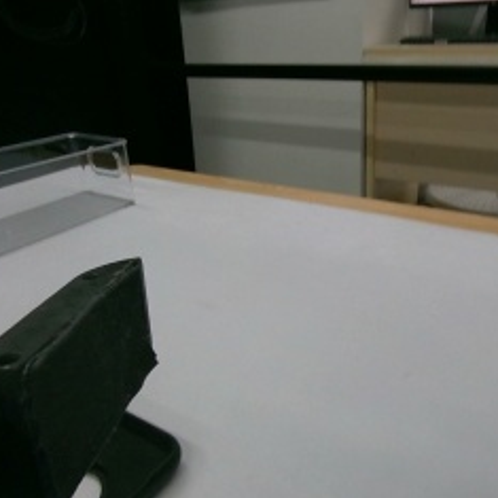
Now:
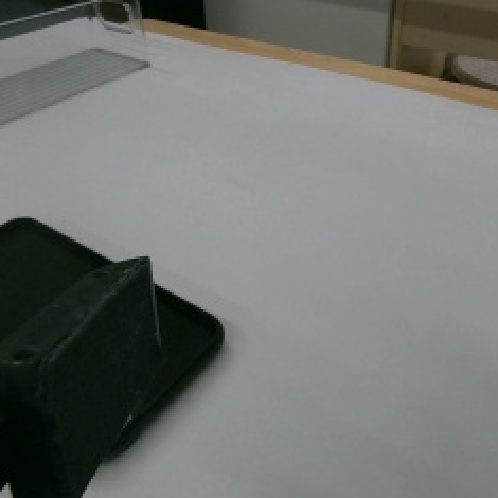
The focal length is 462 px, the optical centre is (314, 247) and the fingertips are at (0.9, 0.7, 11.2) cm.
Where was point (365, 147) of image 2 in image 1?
[333, 265]
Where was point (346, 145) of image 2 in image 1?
[315, 265]
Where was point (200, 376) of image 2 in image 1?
out of view
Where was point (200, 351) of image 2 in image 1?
[154, 470]
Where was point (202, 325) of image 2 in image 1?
[157, 444]
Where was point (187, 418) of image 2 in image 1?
out of view
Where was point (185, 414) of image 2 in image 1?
out of view
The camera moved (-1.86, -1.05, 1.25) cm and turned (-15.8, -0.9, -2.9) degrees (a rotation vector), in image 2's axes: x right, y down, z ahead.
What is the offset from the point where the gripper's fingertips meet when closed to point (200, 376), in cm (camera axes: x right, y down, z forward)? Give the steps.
Match in image 1: out of view, so can't triangulate
Depth by eye ≈ 20.3 cm
Right of the camera = (x − centre x) × depth / focal length = (200 − 314) × 20.3 / 462 = -5.0 cm
Down from the camera = (y − centre y) × depth / focal length = (376 − 247) × 20.3 / 462 = 5.7 cm
From the fingertips = (right, down, depth) − fingertips = (-5.0, 5.7, 20.3) − (0.9, 0.7, 11.2) = (-5.9, 5.0, 9.1) cm
Between the fingers? no
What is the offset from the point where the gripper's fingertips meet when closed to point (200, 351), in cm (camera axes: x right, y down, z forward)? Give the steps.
Match in image 1: (154, 470)
Lens distortion: small
Corrected for the turn = (154, 470) rotated by (15.8, 0.9, 2.9) degrees = (168, 320)
Parallax in x = 168 − 200 = -32 px
Pixels from centre = 168 − 314 = -146 px
Depth = (focal length × move right − pixels from centre × move ahead) / parallax = (462 × (-1.86) − (-146) × 1.25) / (-32) = (-859.32 − (-182.5)) / (-32) = -676.82 / (-32) = 21.2 cm
Right of the camera = (x − centre x) × depth / focal length = (200 − 314) × 21.2 / 462 = -5.2 cm
Down from the camera = (y − centre y) × depth / focal length = (351 − 247) × 21.2 / 462 = 4.8 cm
From the fingertips = (right, down, depth) − fingertips = (-5.2, 4.8, 21.2) − (0.9, 0.7, 11.2) = (-6.1, 4.1, 10.0) cm
Between the fingers? no
